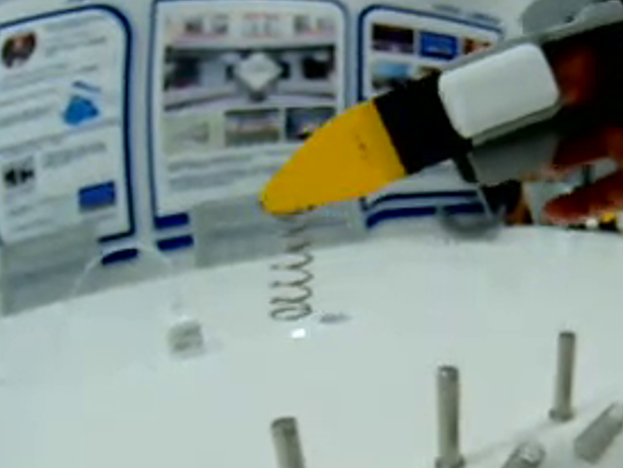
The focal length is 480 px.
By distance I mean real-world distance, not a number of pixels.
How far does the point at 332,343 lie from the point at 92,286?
164.2cm

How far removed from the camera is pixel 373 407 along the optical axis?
1.036 ft

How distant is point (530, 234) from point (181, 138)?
5.092 feet

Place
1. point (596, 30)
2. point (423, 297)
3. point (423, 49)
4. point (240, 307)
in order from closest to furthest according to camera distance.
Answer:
point (596, 30), point (423, 297), point (240, 307), point (423, 49)

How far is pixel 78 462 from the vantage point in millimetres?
286

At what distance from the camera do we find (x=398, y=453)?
25.2 cm

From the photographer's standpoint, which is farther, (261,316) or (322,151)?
(261,316)

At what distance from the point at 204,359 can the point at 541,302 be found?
391mm

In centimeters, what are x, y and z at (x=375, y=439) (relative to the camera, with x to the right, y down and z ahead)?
(3.6, 12.3, 27.2)

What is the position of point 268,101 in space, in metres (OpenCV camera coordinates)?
(-0.229, -0.626, 2.247)

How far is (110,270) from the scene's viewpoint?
205.9 centimetres

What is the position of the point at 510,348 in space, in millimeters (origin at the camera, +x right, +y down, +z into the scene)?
(175, 99, 395)

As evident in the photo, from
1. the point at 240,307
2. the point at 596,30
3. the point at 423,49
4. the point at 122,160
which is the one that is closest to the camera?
the point at 596,30

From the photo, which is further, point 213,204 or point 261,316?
point 213,204

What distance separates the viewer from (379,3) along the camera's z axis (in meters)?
2.384

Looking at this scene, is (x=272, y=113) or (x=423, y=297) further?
(x=272, y=113)

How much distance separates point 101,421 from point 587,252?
91.0 cm

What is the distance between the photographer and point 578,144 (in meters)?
0.170

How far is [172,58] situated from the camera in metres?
2.063

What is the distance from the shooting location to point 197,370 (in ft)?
1.412

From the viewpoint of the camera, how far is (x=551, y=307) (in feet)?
1.670

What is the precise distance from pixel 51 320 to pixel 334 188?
79.5 cm

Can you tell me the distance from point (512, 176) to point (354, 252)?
2.973 ft
